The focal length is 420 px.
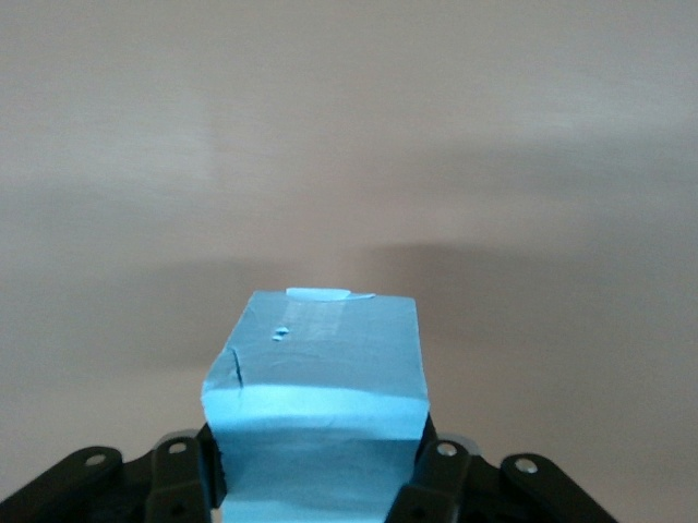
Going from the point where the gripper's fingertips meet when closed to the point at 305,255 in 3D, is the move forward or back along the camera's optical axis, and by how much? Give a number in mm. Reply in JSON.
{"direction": "forward", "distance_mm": 107}

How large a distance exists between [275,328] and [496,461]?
0.248 metres

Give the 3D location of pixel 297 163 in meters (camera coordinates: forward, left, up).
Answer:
(0.258, 0.034, 0.062)

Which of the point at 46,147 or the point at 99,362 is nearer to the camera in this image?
the point at 46,147

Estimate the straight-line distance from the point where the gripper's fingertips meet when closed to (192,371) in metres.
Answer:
0.163

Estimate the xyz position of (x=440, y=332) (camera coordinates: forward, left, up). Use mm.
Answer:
(281, -58, -44)

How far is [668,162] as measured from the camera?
9.95 inches

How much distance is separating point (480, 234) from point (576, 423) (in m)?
0.154

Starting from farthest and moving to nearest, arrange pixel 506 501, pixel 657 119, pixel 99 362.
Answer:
pixel 99 362 → pixel 657 119 → pixel 506 501

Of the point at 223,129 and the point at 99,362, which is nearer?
the point at 223,129

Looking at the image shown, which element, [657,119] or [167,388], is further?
[167,388]

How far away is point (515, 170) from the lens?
0.256m

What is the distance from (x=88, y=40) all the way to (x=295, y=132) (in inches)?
5.10

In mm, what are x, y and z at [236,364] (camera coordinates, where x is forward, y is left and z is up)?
(113, 31, -26)

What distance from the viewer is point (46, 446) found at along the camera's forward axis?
30.8 cm

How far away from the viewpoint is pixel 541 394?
290mm

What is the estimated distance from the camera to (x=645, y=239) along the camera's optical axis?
26.4cm

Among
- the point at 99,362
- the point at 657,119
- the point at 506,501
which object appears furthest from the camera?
the point at 99,362

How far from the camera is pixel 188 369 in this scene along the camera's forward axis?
11.48 inches

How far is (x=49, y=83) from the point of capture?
0.250 meters

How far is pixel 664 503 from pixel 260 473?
339 millimetres

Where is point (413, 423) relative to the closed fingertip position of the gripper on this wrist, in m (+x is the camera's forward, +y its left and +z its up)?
(-0.053, -0.027, 0.021)

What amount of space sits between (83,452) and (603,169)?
287 mm

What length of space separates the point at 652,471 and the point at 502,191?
0.769 feet

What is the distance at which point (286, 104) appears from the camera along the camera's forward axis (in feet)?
0.820

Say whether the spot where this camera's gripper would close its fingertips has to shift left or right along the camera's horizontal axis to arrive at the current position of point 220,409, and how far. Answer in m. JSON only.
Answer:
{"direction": "left", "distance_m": 0.024}

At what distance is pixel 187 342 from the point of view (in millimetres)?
287
